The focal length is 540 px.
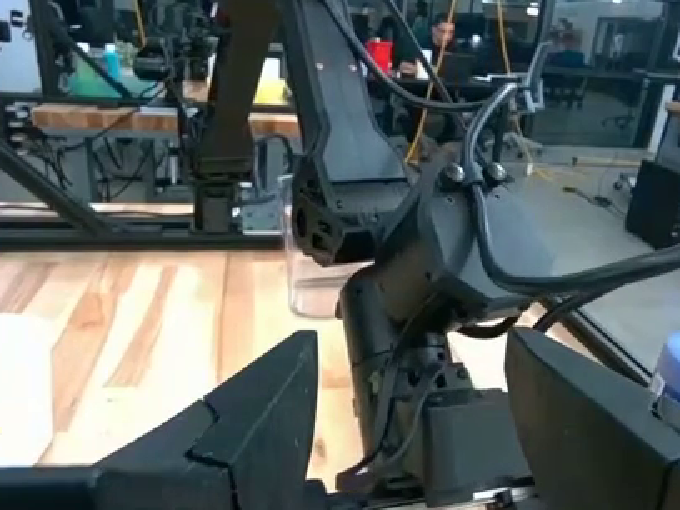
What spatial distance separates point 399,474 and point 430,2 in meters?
4.25

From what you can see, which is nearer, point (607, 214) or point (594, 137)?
point (607, 214)

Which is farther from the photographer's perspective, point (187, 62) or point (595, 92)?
point (595, 92)

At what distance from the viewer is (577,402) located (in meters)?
0.07

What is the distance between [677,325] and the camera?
2295mm

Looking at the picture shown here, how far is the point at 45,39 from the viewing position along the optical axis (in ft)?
6.27

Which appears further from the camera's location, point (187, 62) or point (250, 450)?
point (187, 62)

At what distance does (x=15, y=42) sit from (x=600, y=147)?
168.13 inches

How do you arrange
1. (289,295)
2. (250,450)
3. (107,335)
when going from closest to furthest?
(250,450) → (107,335) → (289,295)

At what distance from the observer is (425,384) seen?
0.806 feet

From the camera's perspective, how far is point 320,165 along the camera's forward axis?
317mm

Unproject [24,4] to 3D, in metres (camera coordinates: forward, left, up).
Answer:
(1.979, 1.101, 0.877)

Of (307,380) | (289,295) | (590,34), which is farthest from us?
(590,34)

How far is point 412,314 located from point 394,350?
2.3 centimetres

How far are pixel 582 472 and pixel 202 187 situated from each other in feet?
2.14

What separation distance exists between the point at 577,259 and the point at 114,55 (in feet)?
8.09

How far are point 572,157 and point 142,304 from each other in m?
4.70

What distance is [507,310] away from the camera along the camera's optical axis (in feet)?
0.74

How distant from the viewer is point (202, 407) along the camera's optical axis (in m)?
0.07

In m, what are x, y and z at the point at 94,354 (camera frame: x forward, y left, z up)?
(0.486, 0.215, -0.087)

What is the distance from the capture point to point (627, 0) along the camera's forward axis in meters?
4.15

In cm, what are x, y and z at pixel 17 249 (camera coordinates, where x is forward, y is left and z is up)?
(68.2, 39.1, 0.7)

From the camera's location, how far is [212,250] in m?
0.71
